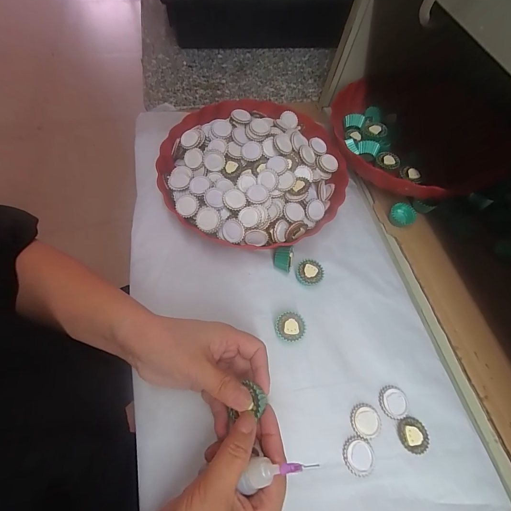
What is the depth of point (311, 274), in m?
0.33
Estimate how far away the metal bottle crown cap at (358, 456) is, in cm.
26.1
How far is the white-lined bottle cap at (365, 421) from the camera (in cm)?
27.6
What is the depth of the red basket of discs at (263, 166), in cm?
37.9
